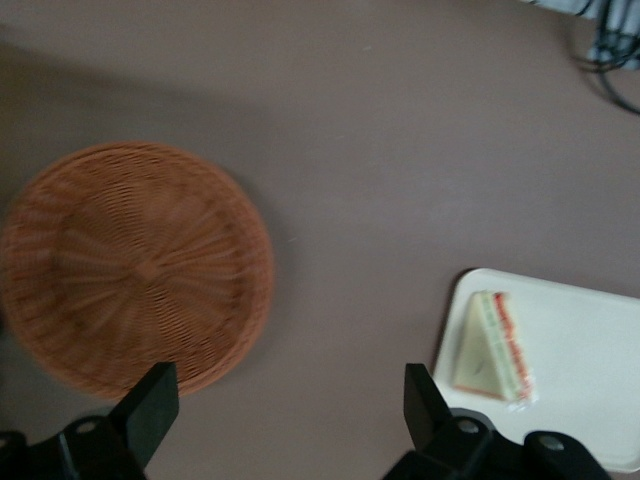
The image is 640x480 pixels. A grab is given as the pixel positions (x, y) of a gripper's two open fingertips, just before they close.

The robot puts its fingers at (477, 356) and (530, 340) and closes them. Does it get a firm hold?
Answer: Yes

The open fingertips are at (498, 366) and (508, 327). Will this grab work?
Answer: No

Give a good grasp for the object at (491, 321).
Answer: [[484, 348], [522, 346]]

